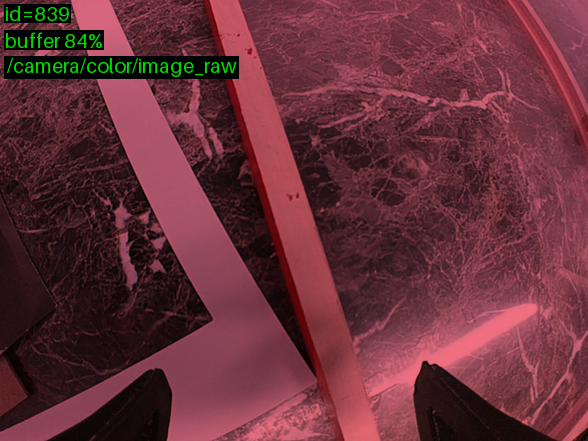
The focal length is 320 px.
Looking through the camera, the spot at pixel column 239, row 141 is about 0.148 m away.
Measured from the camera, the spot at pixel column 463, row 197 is 0.167 m away.
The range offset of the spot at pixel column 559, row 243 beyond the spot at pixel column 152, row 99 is 0.036 m.
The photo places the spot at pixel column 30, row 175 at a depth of 0.126 m.
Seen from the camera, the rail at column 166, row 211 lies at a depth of 0.136 m.
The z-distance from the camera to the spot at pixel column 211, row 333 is 0.131 m.
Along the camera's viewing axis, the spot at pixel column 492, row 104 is 0.187 m out.
